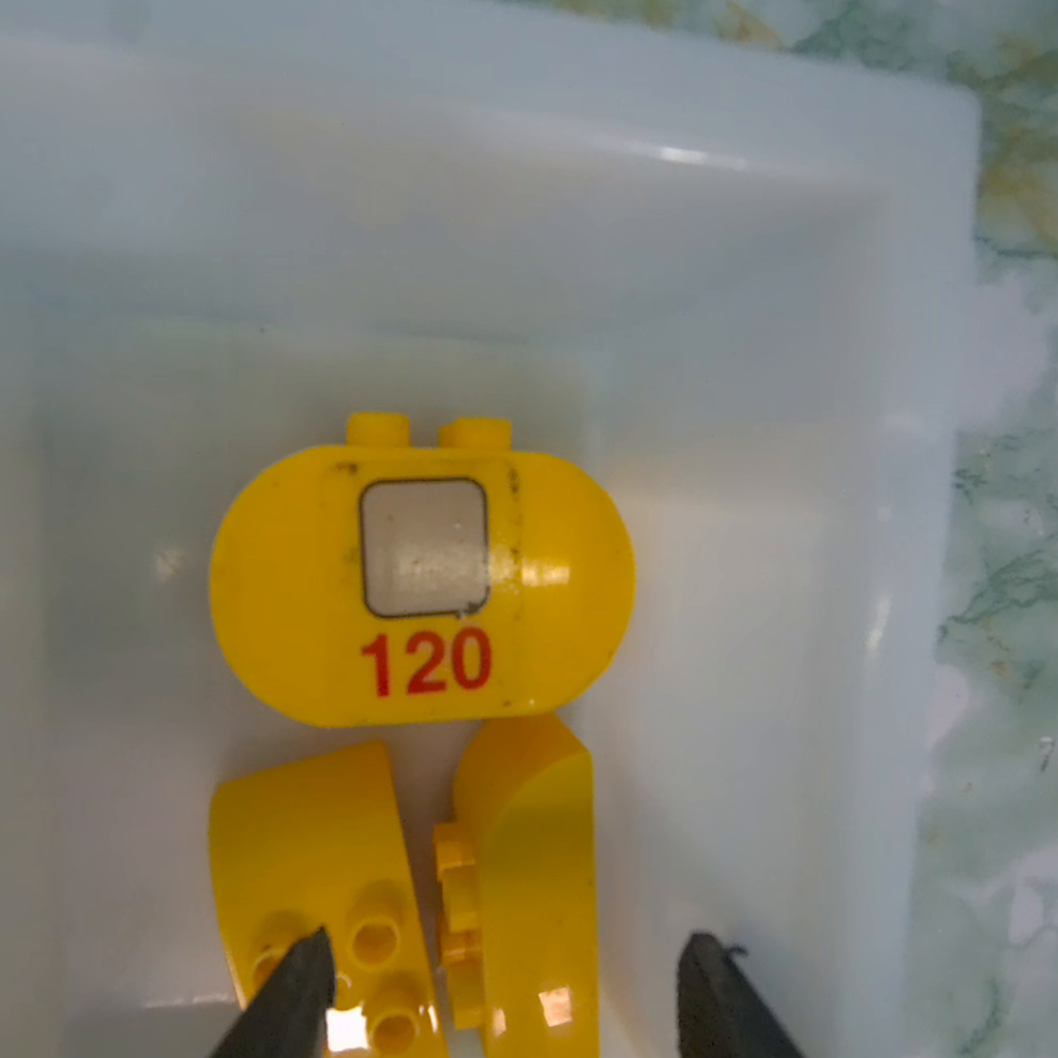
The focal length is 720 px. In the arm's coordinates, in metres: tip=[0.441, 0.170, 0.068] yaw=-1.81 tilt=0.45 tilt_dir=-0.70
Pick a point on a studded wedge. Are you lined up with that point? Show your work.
Studded wedge: pixel (306, 831)
Where the gripper would land: (461, 891)
Error right in the picture ~ -0.024 m
Error up in the picture ~ 0.005 m
Picture right, in the arm's axes = (cos(yaw), sin(yaw)) = (cos(-1.81), sin(-1.81)) = (-0.237, -0.972)
Picture up, in the arm's axes = (-sin(yaw), cos(yaw)) = (0.972, -0.237)
Move = error right * picture right + error up * picture up = -0.024 * (-0.237, -0.972) + 0.005 * (0.972, -0.237) = (0.011, 0.022) m
Goal = tip + move = (0.441, 0.170) + (0.011, 0.022) = (0.452, 0.192) m
Length of the move = sqrt(0.011**2 + 0.022**2) = 0.025 m
Lined up (within 0.02 m)? 0.025 >= 0.02, so no
